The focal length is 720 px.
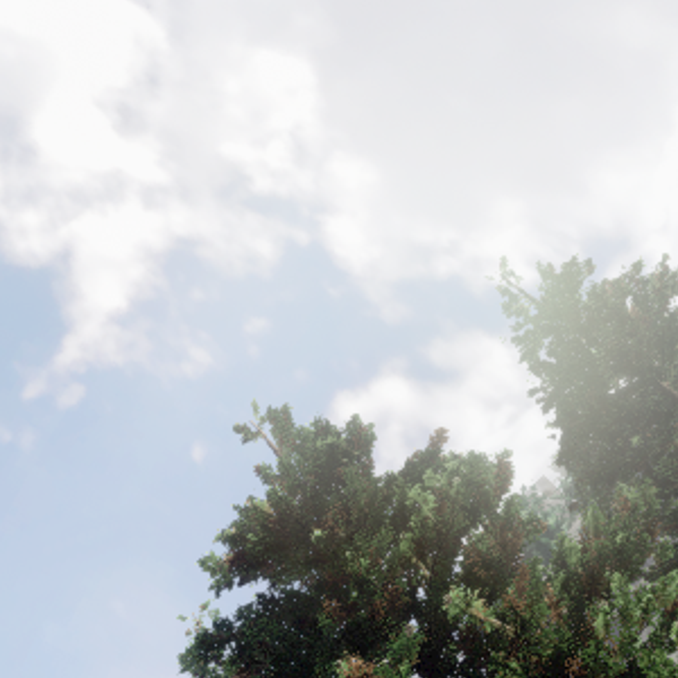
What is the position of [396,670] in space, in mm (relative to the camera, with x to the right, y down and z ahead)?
(452, 2624, 6776)

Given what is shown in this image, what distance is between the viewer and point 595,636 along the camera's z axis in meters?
6.99

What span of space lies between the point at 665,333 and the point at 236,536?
1200 cm

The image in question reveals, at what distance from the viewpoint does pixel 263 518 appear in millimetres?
8384

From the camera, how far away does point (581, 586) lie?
25.9ft

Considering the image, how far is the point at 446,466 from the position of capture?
833 cm

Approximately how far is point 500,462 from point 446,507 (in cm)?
95

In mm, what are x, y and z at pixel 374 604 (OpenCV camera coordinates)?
(294, 2298, 7301)

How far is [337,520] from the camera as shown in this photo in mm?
7970

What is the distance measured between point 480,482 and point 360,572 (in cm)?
144

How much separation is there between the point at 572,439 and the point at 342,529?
1171 centimetres

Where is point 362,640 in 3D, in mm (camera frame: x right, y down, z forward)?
(188, 2603, 7320)

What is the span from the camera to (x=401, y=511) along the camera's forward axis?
9.03m

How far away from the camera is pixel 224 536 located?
29.8 ft

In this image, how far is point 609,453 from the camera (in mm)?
15073

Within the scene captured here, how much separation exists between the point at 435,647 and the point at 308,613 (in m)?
1.44

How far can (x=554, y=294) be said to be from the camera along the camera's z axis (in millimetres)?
17045
